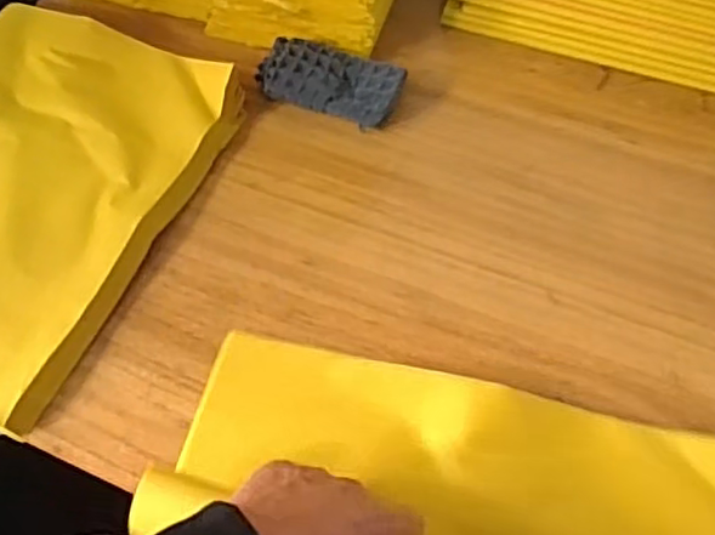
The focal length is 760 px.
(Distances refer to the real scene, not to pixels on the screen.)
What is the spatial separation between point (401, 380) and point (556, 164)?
206 mm

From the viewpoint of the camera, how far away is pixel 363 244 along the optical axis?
0.523 metres

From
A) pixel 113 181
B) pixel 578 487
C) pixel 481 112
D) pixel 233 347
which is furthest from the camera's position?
pixel 481 112

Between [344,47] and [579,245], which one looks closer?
[579,245]

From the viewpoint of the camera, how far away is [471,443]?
443 millimetres

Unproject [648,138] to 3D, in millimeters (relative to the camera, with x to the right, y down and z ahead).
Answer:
(217, -97, 566)

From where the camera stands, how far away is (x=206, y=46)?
24.00 inches

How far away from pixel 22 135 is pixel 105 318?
6.46 inches

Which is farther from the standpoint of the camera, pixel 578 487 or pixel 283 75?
pixel 283 75

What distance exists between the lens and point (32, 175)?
52.8 centimetres

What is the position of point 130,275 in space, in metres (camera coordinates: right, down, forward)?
(-0.150, 0.005, 0.503)

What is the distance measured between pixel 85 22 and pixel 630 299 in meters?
0.460

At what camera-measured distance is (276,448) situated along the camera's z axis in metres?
0.443

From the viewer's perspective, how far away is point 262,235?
524mm

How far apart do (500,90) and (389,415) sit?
27.8 centimetres

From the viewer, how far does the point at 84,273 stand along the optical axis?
19.32 inches

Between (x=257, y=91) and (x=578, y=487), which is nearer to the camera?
(x=578, y=487)

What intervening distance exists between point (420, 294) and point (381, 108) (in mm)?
148

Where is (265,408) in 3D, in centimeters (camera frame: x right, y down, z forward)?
(-5.4, 8.1, 45.5)

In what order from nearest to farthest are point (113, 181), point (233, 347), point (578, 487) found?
point (578, 487), point (233, 347), point (113, 181)

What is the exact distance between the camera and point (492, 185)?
54.9 cm

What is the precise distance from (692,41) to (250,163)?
1.137 feet

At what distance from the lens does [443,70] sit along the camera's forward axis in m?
0.600
